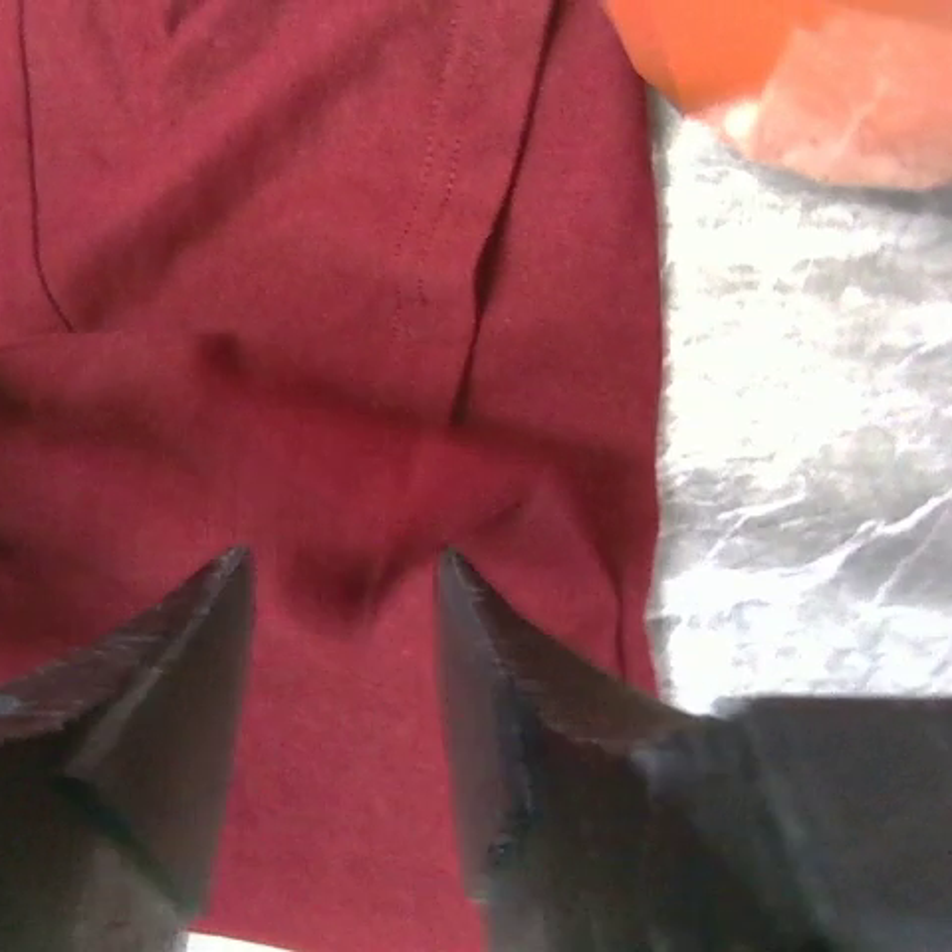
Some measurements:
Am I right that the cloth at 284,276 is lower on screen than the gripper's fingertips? No
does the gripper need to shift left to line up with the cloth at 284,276 Yes
